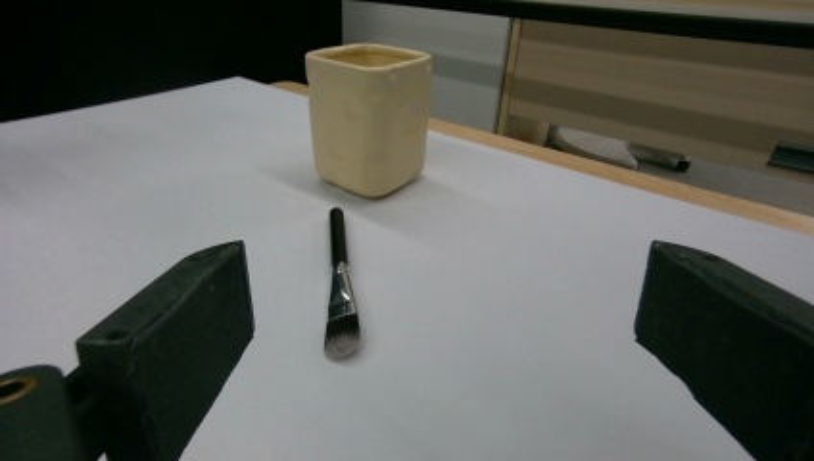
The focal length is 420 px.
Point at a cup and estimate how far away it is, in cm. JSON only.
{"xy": [369, 79], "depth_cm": 29.5}
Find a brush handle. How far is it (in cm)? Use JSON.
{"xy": [336, 216], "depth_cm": 31.4}
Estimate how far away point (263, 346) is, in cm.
21.9
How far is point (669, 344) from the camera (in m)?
0.076
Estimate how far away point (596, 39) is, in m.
1.269
